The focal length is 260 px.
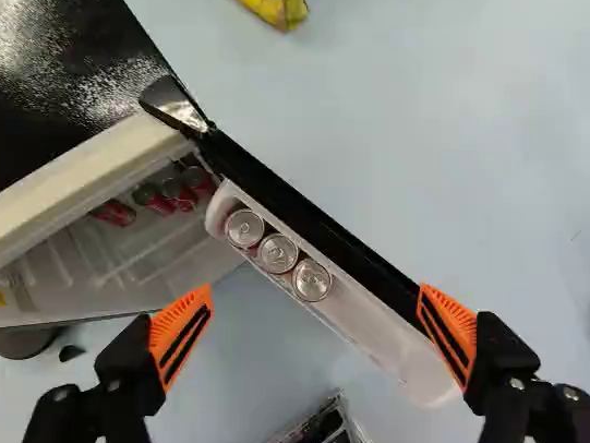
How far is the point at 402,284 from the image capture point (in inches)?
10.47

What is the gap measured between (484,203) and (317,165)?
0.761 metres

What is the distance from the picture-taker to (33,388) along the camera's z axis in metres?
0.985

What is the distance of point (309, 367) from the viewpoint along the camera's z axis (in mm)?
953

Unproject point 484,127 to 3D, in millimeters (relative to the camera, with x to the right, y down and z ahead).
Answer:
(909, -451, 1201)

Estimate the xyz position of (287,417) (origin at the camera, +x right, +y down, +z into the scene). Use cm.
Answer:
(-2.7, 70.9, 91.1)

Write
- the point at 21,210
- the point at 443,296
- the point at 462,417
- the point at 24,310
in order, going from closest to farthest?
the point at 443,296 → the point at 21,210 → the point at 24,310 → the point at 462,417

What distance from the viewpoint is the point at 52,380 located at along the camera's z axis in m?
0.990

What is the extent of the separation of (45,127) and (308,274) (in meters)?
0.357

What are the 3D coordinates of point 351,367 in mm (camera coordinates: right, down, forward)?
(215, 551, 945)

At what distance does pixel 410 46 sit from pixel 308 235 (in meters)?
1.508

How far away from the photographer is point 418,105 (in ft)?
4.086

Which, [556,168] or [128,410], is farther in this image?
[556,168]

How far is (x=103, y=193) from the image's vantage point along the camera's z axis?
0.323 m

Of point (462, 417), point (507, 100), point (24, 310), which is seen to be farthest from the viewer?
point (507, 100)

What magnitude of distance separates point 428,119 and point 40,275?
4.762ft

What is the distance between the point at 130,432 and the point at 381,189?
1156mm

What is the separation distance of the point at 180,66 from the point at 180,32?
0.215 metres

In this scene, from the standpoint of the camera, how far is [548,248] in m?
1.039

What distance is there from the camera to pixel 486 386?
102 mm

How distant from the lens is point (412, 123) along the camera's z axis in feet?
4.000

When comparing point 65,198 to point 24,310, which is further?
point 24,310
